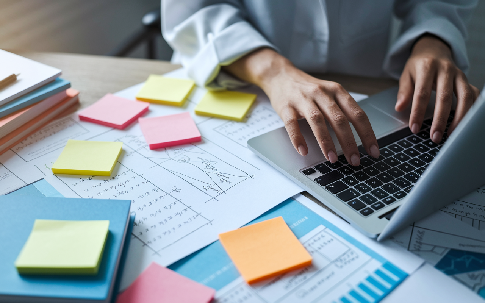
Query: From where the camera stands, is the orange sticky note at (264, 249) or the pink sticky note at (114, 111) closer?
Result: orange sticky note
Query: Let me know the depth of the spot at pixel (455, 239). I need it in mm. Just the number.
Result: 419
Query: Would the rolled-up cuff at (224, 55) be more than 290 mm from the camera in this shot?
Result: Yes
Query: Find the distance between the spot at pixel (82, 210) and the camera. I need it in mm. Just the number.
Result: 414
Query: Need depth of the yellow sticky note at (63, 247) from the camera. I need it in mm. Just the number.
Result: 369
